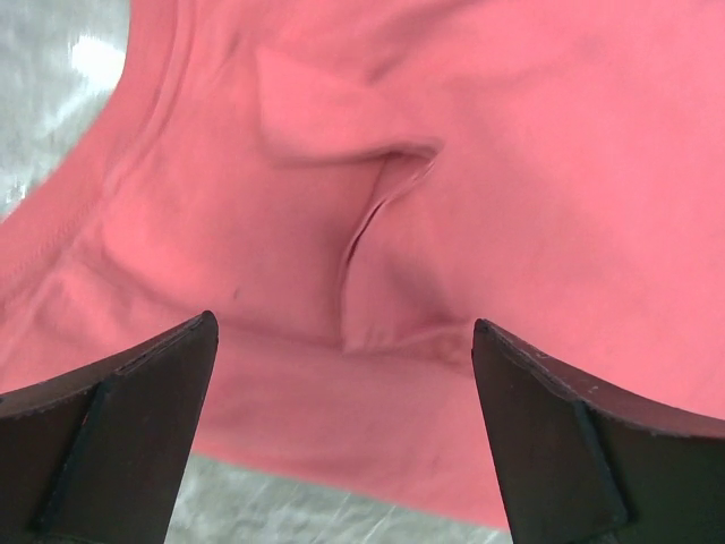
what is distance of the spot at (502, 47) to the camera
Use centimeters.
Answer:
23.1
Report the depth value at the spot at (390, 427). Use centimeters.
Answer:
25.9
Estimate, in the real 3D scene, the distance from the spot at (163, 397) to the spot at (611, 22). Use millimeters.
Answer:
289
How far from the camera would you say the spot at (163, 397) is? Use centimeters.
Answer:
11.1
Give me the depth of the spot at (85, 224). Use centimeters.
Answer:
19.6
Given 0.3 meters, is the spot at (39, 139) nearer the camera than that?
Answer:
yes
